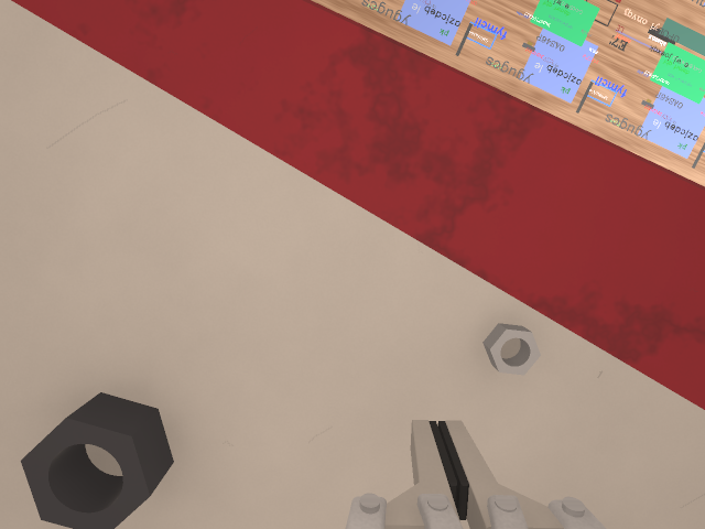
So how far away from us is the nut at (522, 355) in this picture? I need it in mm. Roughly is fine. Just the number.
157
Distance, pixel (617, 345) to pixel (268, 149)? I need it in mm. Roughly is fine. Just the number.
148
At what distance from the camera does pixel (509, 423) appear? I need it in mm. Roughly is fine. Just the number.
165
Is pixel (568, 101) set back farther from the camera than pixel (548, 268)? Return a boolean.
True
How far from the camera would you say pixel (268, 149) is? I need it in mm. Roughly is fine. Just the number.
151
State how much farther from the camera pixel (375, 22) is than pixel (617, 345). I need it in mm. Roughly is fine. Just the number.
682
How far away from the viewer does pixel (565, 261) sit? I need it in mm. Roughly is fine. Just the number.
157
